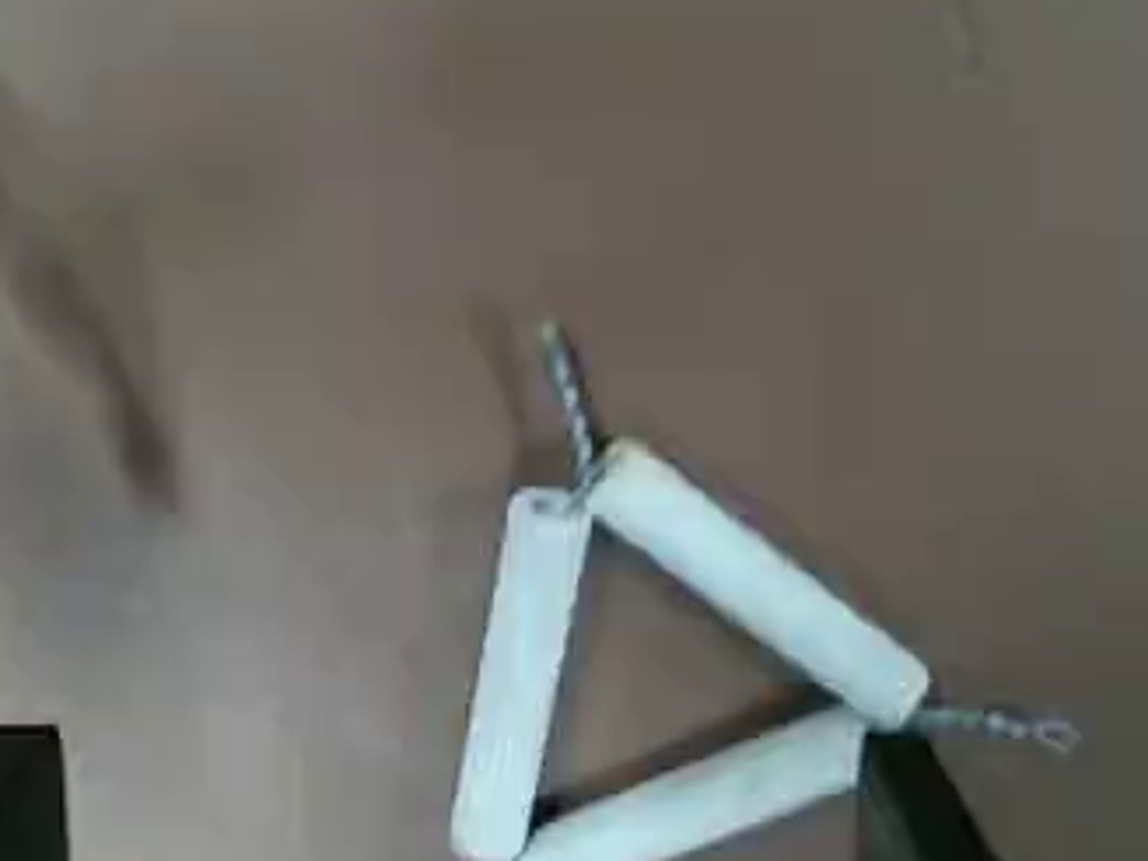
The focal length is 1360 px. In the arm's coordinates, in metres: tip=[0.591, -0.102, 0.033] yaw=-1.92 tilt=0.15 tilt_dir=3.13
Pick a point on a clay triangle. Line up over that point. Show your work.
Clay triangle: at (659, 677)
Where the gripper would land: (473, 602)
Gap right in the image ≈ 0.026 m
Gap up in the image ≈ -0.013 m
Image right, in the arm's axes = (cos(yaw), sin(yaw)) = (cos(-1.92), sin(-1.92)) = (-0.342, -0.940)
Image up, in the arm's axes = (-sin(yaw), cos(yaw)) = (0.940, -0.342)
Move = gap right × image right + gap up × image up = 0.026 × (-0.342, -0.940) + (-0.013) × (0.940, -0.342) = (-0.021, -0.020) m
Goal = tip + move = (0.591, -0.102) + (-0.021, -0.020) = (0.570, -0.122) m
Length of the move = √((-0.021)² + (-0.020)²) = 0.029 m
Lined up already (within 0.02 m)? 0.029 ≥ 0.02, so no
